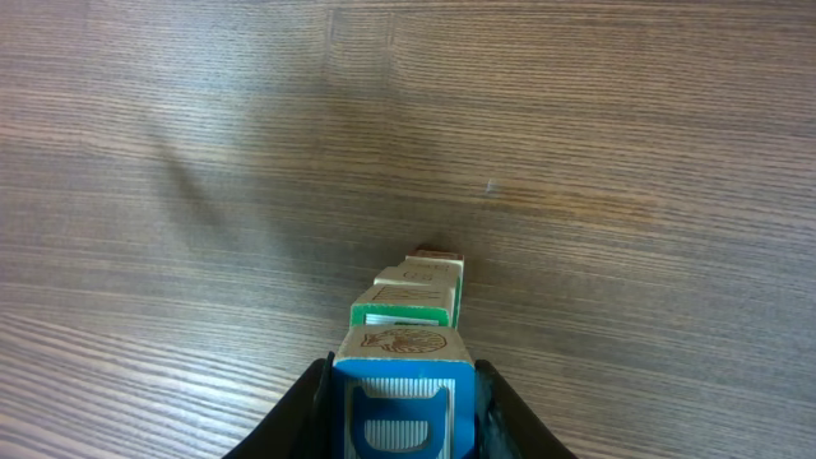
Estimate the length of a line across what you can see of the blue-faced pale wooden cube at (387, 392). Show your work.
Physical size ≈ 2.8 cm
Endpoints: (334, 392), (474, 392)
Apparent size = 474 - 334 = 140 px
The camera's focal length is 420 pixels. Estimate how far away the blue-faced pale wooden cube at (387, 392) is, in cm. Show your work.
Distance = focal length * physical size / apparent size = 420 * 2.8 / 140 = 8.4 cm
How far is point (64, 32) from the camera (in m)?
0.270
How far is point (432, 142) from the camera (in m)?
0.237
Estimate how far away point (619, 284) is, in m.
0.226
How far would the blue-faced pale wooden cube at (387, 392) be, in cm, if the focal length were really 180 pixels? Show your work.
Distance = focal length * physical size / apparent size = 180 * 2.8 / 140 = 3.6 cm
